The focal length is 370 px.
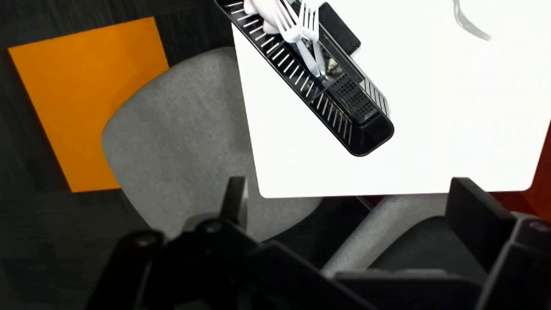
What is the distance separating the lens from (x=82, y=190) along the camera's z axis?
163.2cm

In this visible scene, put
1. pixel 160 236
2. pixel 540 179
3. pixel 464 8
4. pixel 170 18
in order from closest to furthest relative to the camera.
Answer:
pixel 160 236
pixel 464 8
pixel 540 179
pixel 170 18

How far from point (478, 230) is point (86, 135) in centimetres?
161.3

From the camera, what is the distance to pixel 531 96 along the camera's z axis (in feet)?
1.647

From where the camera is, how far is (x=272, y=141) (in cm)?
61.7

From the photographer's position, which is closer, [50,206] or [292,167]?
[292,167]

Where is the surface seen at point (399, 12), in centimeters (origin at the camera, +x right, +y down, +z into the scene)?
(16.3, -18.7, 48.5)

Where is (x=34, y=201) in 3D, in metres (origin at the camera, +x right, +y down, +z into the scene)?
(-1.105, 0.215, 1.715)

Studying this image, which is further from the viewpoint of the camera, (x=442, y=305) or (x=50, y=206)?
(x=50, y=206)

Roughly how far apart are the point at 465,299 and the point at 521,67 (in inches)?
20.18

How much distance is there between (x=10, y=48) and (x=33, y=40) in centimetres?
11.4

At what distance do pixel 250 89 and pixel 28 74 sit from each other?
1262 mm

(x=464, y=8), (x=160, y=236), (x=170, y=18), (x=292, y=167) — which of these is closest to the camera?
(x=160, y=236)

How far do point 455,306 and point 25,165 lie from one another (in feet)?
6.298

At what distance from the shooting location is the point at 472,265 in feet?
2.779

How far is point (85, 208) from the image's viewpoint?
1.677 metres

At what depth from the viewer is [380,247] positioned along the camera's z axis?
83.3 cm

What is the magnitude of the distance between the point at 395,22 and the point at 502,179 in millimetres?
289

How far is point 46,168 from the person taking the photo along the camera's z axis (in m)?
1.619

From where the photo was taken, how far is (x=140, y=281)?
0.298 feet

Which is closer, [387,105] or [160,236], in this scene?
[160,236]

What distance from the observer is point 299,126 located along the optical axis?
58.8 cm

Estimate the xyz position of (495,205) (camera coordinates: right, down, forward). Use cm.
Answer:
(7.6, 1.7, 12.9)
